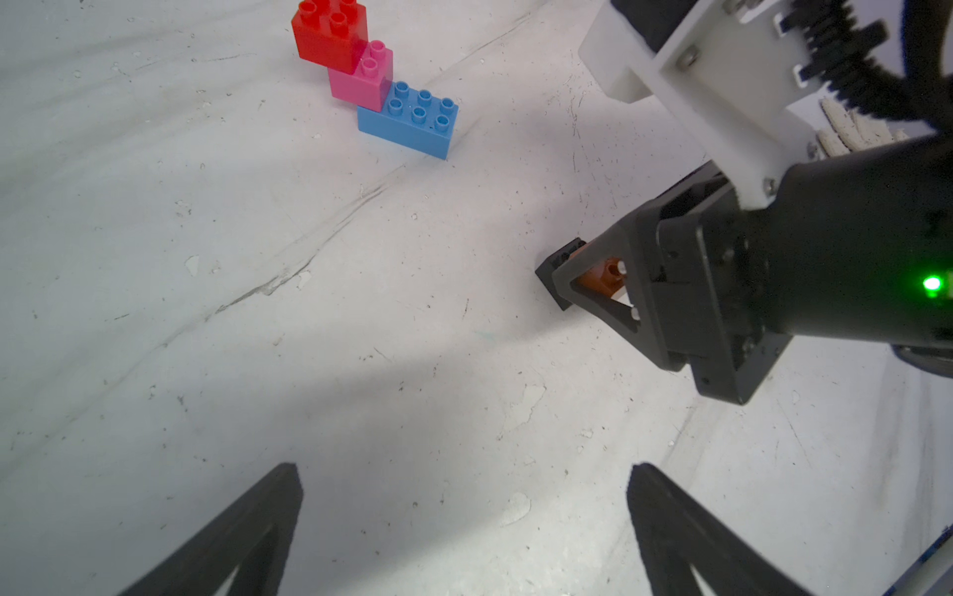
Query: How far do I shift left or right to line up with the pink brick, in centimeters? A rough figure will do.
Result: Left 6 cm
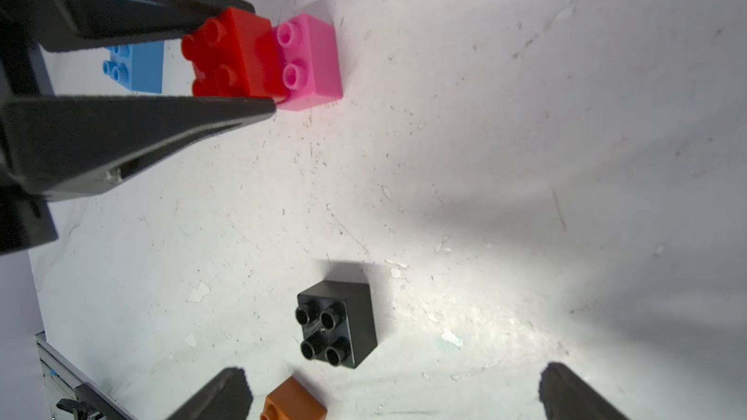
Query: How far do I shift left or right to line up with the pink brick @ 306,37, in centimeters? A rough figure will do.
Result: Left 4 cm
